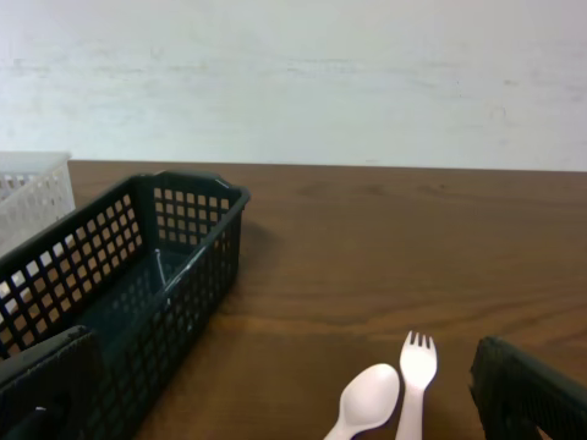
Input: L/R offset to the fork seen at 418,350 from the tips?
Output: right 10.1 cm
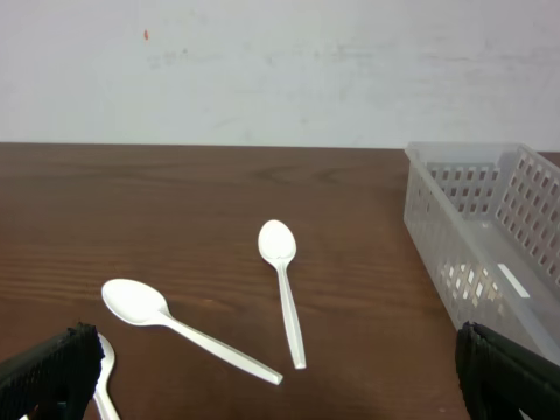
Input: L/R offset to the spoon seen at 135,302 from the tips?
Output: left 11.4 cm
